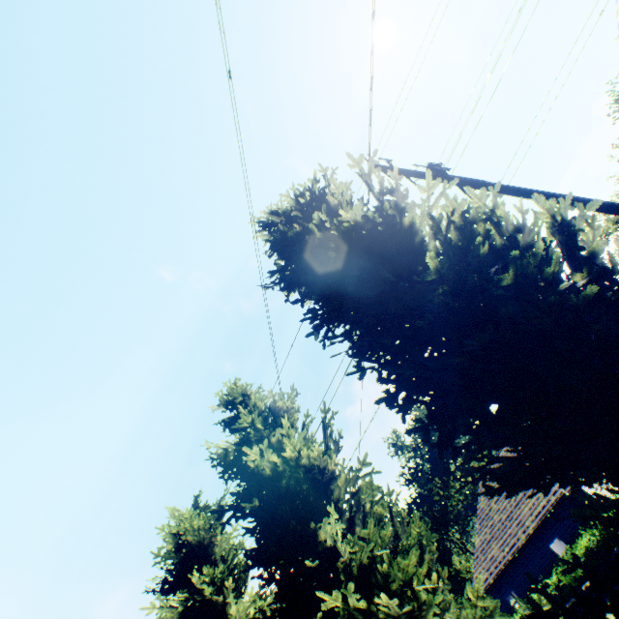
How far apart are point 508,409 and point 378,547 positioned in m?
4.60

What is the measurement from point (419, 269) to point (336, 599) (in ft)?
18.1

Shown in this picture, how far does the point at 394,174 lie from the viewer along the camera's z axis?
21.1ft

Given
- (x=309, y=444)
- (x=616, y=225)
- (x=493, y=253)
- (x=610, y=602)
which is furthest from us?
(x=616, y=225)

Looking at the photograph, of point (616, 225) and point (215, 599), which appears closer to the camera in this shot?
point (215, 599)

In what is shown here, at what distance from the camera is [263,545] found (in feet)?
21.3

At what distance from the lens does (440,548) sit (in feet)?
237

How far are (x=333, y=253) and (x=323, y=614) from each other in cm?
652

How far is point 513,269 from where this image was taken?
332cm

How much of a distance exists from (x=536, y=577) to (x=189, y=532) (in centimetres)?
2277

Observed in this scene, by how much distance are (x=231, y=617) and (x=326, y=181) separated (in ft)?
39.7

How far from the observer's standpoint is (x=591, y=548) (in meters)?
16.2

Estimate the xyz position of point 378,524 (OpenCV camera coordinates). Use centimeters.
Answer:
(148, 461, 662)

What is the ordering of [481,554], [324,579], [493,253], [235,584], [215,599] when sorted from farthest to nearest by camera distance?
[481,554] > [235,584] > [215,599] > [324,579] > [493,253]

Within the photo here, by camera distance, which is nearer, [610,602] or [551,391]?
[610,602]

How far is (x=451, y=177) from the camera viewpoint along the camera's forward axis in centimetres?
729

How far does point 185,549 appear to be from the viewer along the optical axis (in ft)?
33.7

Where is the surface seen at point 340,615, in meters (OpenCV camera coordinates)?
(0.48, 4.64, 4.69)

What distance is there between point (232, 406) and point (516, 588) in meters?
24.4

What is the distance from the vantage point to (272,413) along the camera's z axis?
833cm

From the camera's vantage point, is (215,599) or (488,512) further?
(488,512)

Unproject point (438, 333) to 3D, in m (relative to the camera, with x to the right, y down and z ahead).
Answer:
(1.72, 0.32, 4.13)

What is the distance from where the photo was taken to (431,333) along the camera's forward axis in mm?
4121
